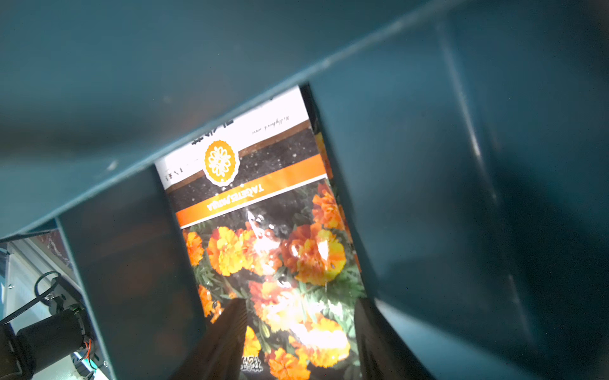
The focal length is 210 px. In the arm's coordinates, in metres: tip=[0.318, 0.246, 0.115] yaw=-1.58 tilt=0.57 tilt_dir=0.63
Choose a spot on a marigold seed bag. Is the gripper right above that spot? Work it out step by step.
Marigold seed bag: at (264, 237)
Going straight down, the gripper lands at: (314, 287)
Error right in the picture ≈ -0.029 m
Error up in the picture ≈ 0.023 m
Picture right, in the arm's axes = (cos(yaw), sin(yaw)) = (cos(-1.58), sin(-1.58)) = (-0.009, -1.000)
Picture up, in the arm's axes = (-sin(yaw), cos(yaw)) = (1.000, -0.009)
Move = error right * picture right + error up * picture up = -0.029 * (-0.009, -1.000) + 0.023 * (1.000, -0.009) = (0.023, 0.029) m
New position = tip + move = (0.318, 0.246) + (0.023, 0.029) = (0.341, 0.275) m
Distance to move = sqrt(0.023^2 + 0.029^2) = 0.037 m
Lined up (within 0.02 m)? 0.037 >= 0.02, so no
